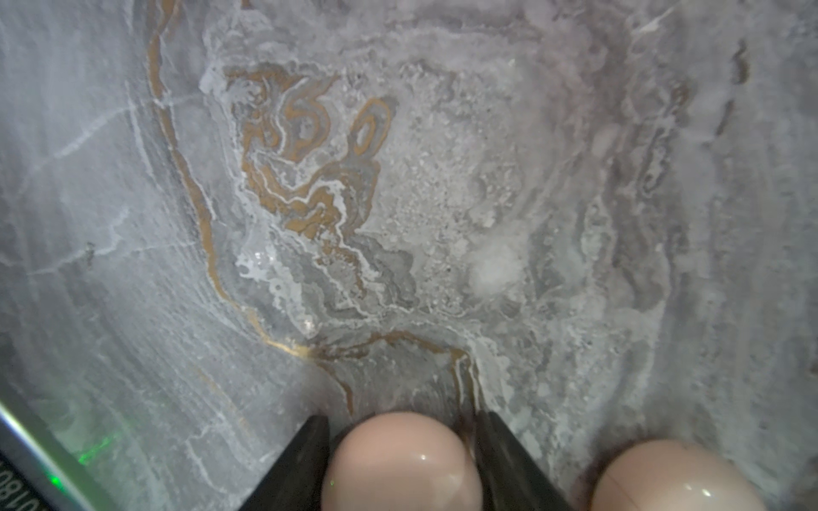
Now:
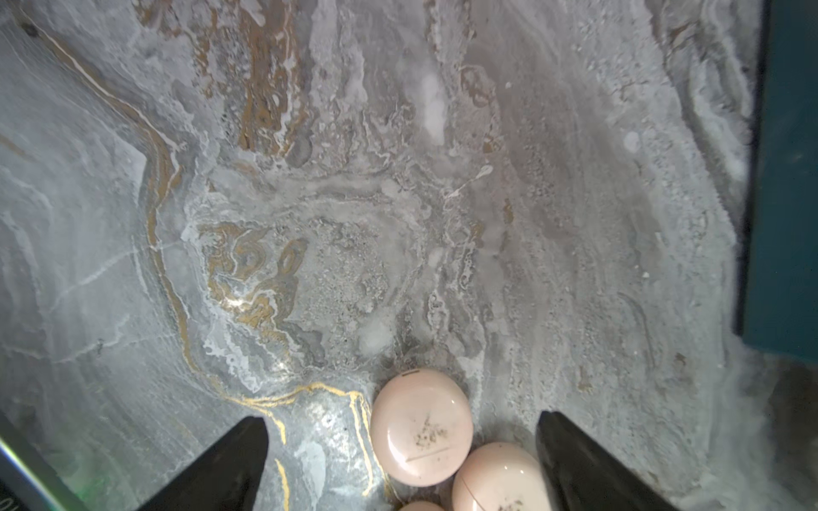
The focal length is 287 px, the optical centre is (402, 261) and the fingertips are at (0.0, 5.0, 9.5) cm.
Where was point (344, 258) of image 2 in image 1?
[455, 134]
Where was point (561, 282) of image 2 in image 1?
[812, 196]
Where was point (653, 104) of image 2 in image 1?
out of view
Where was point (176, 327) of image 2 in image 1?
[196, 232]
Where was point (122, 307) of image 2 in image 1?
[117, 196]
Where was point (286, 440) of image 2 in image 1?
[353, 409]
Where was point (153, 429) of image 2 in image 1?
[169, 378]
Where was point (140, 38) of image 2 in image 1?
out of view
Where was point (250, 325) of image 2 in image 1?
[304, 235]
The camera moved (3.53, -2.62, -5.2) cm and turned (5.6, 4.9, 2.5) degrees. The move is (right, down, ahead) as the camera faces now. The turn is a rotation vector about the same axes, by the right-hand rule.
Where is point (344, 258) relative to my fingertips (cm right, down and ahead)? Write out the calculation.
Same point in image 1: (455, 134)
Lens distortion: small
Corrected for the turn = (455, 134) rotated by (-5.6, -4.9, -2.5) degrees = (424, 166)
Parallax in y = 166 - 258 = -92 px
Pixels from centre = 166 - 261 = -95 px
Depth = (focal length · move down - pixels from centre · move ahead) / parallax = (287 · (-2.62) - (-95) · (-5.2)) / (-92) = (-751.94 - 494) / (-92) = -1245.94 / (-92) = 13.5 cm
Right of the camera = (x - centre x) · depth / focal length = (344 - 402) · 13.5 / 287 = -2.7 cm
Down from the camera = (y - centre y) · depth / focal length = (258 - 261) · 13.5 / 287 = -0.1 cm
From the fingertips = (right, down, depth) - fingertips = (-2.7, -0.1, 13.5) - (0.0, 5.0, 9.5) = (-2.7, -5.1, 4.0) cm
Between the fingers? no
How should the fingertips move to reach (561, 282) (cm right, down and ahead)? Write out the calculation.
Same point in image 1: (812, 196)
Lens distortion: small
Corrected for the turn = (812, 196) rotated by (-5.6, -4.9, -2.5) degrees = (737, 215)
Parallax in x = 737 - 561 = 176 px
Pixels from centre = 737 - 402 = 335 px
Depth = (focal length · move right - pixels from centre · move ahead) / parallax = (287 · 3.53 - 335 · (-5.2)) / 176 = (1013.11 - (-1742)) / 176 = 2755.11 / 176 = 15.7 cm
Right of the camera = (x - centre x) · depth / focal length = (561 - 402) · 15.7 / 287 = 8.7 cm
Down from the camera = (y - centre y) · depth / focal length = (282 - 261) · 15.7 / 287 = 1.1 cm
From the fingertips = (right, down, depth) - fingertips = (8.7, 1.1, 15.7) - (0.0, 5.0, 9.5) = (8.7, -3.9, 6.2) cm
Between the fingers? no
